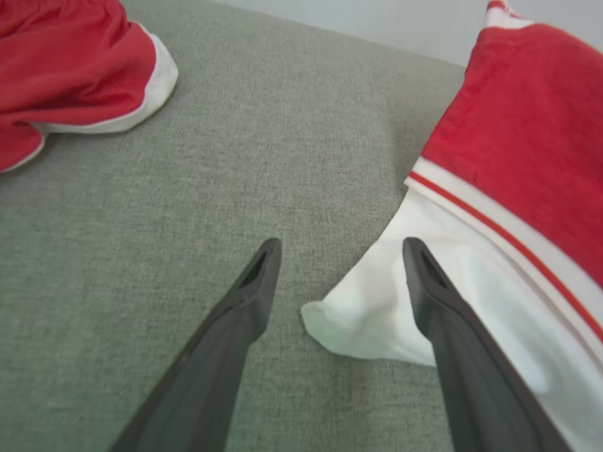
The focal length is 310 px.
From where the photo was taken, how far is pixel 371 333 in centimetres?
11.5

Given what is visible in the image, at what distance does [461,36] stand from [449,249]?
46.3 centimetres

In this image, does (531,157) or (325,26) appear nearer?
(531,157)

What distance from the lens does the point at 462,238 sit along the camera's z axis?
13.6 centimetres

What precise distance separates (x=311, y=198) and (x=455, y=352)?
3.94 inches

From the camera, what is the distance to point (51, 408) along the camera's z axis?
0.316ft

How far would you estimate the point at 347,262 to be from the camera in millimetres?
135

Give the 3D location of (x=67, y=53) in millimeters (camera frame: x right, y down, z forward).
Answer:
(-107, -79, 144)

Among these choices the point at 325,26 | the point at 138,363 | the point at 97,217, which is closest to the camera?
the point at 138,363

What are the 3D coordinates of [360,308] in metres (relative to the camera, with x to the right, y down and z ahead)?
(0.022, 0.032, 0.117)

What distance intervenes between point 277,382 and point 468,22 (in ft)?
1.76

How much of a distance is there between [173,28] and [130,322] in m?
0.20

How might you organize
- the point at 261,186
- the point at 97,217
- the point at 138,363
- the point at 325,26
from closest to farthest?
the point at 138,363 < the point at 97,217 < the point at 261,186 < the point at 325,26

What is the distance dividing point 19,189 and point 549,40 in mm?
230

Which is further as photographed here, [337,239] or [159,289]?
[337,239]

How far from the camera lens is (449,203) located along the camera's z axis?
0.462 feet

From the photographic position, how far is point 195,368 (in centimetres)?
6.6

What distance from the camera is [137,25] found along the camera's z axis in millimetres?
167

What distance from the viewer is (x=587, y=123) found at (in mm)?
117

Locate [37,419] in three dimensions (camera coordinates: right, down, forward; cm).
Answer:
(-7.7, 5.7, 9.5)

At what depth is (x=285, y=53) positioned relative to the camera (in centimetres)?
22.7

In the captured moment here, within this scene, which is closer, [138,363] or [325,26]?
[138,363]

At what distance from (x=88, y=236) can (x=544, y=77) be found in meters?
0.20
